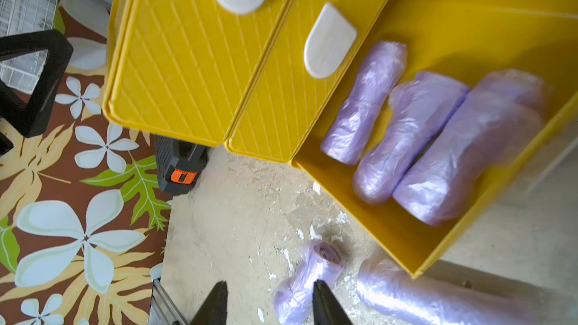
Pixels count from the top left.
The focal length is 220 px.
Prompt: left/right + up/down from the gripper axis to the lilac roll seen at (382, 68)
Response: right 101mm; up 76mm

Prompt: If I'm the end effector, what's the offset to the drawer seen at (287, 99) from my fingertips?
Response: right 14mm; up 58mm; forward 111mm

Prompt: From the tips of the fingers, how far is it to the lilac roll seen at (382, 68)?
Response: ~197mm

